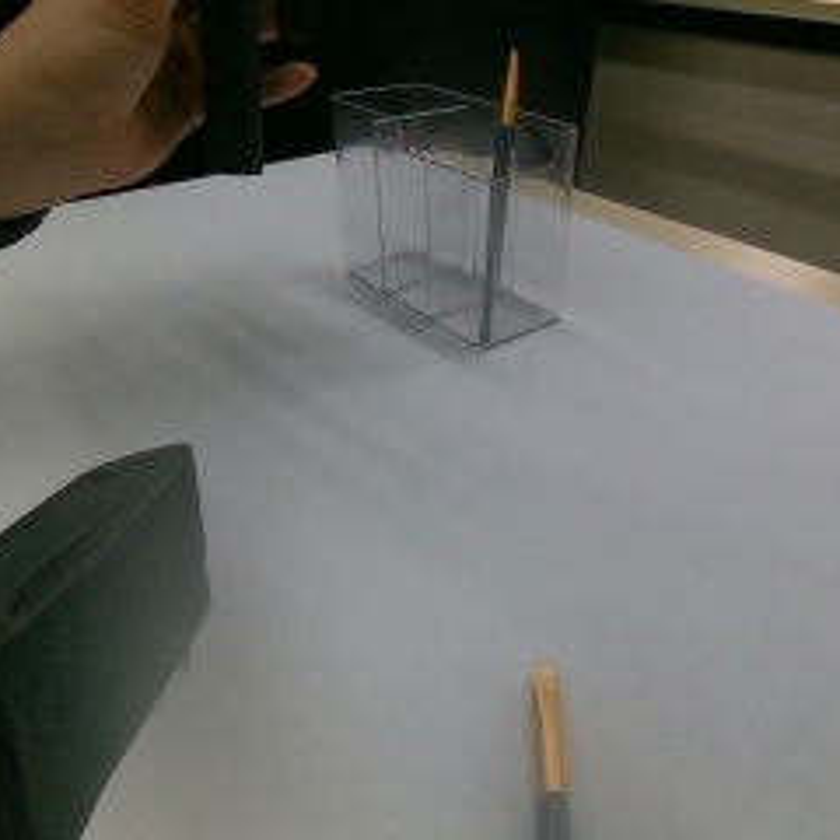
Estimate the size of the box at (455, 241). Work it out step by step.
Actual size ≈ 13.3 cm
Opposite edges: (455, 92), (455, 334)
Apparent size = 334 − 92 = 242 px
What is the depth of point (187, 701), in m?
0.207
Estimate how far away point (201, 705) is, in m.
0.206
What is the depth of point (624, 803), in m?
0.186
